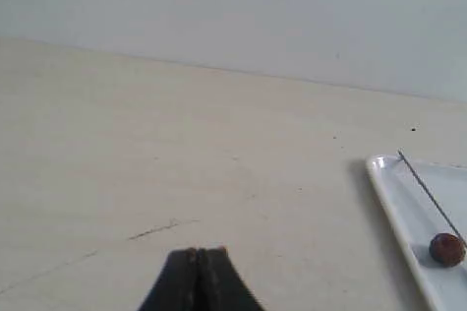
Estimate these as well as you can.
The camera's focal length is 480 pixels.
To line the gripper up with the skewer at column 433, row 199, it needs to move 9.4 in to the right.
The distance separating the tray at column 428, row 287 from the fingertips is 12.3 in.
The gripper's remaining advance to be level with the skewer at column 433, row 199 is 13.2 in.
